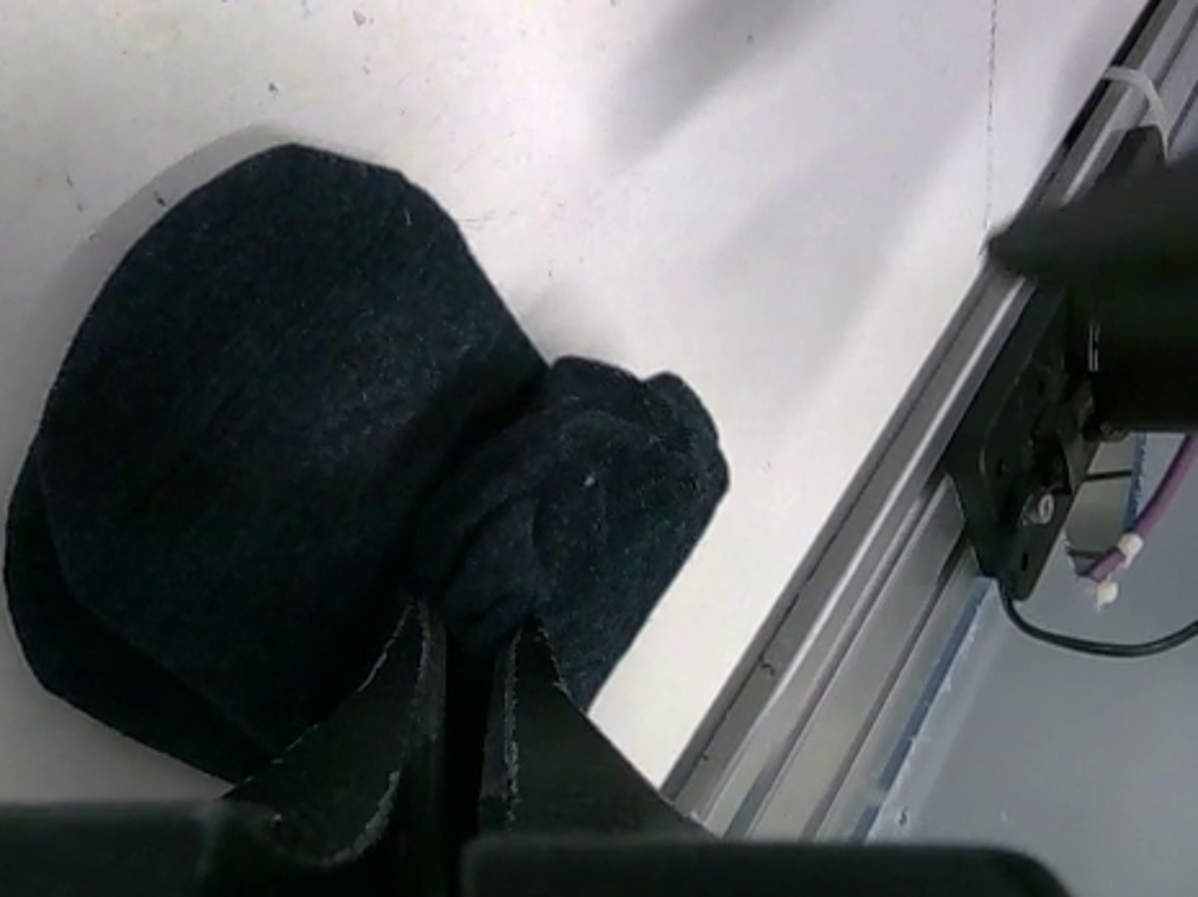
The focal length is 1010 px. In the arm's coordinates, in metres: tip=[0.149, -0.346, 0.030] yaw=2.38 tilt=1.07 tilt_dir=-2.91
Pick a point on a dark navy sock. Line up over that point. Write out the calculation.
Dark navy sock: pixel (256, 467)
Spot straight below the gripper: (392, 610)
Error right in the image ≈ -0.031 m
Error up in the image ≈ 0.023 m
Image right, in the arm's axes = (cos(yaw), sin(yaw)) = (cos(2.38), sin(2.38)) = (-0.724, 0.690)
Image up, in the arm's axes = (-sin(yaw), cos(yaw)) = (-0.690, -0.724)
Move = error right · image right + error up · image up = -0.031 · (-0.724, 0.690) + 0.023 · (-0.690, -0.724) = (0.007, -0.038) m
New position = tip + move = (0.149, -0.346) + (0.007, -0.038) = (0.156, -0.384) m
Length of the move = √(0.007² + (-0.038)²) = 0.039 m
Lined up to begin with (within 0.02 m)? 0.039 ≥ 0.02, so no
